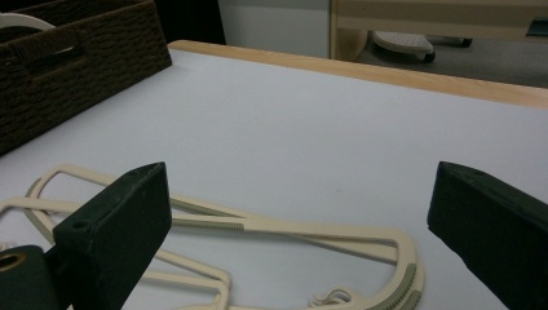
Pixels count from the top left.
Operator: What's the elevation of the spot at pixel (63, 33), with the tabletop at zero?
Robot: Its height is 11.5cm.
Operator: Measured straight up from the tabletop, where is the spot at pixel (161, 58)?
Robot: It's 2.2cm up.
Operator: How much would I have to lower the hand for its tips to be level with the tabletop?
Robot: I'd estimate 13.0cm.
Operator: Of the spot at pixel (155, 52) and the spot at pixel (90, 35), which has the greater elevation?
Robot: It's the spot at pixel (90, 35).
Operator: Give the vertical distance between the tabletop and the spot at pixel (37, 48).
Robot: Its height is 10.8cm.
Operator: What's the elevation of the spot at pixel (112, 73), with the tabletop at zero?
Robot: It's 3.7cm up.
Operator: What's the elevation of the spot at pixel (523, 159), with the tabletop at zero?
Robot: It's 0.0cm up.
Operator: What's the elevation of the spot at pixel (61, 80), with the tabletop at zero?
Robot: Its height is 6.1cm.
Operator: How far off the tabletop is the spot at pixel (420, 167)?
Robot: It's 0.0cm up.
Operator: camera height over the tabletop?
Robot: It's 20.9cm up.
